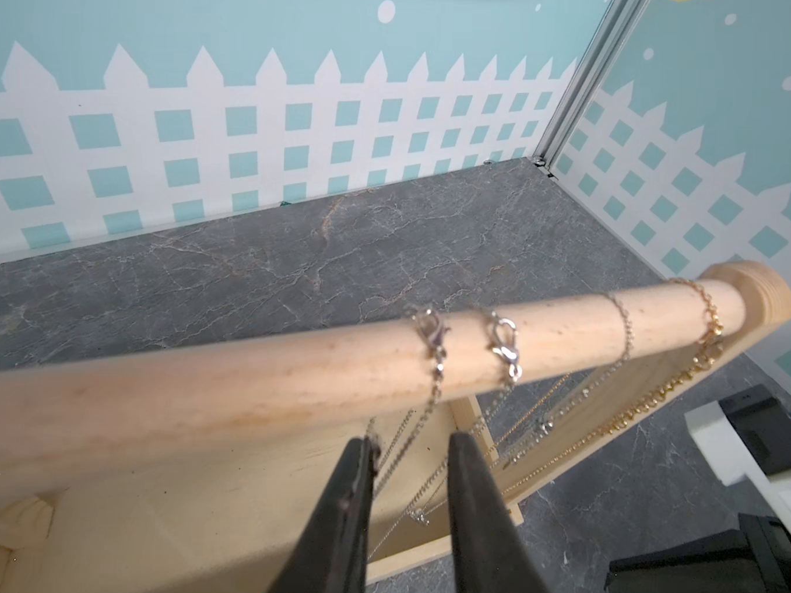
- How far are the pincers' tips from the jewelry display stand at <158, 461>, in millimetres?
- about 54 mm
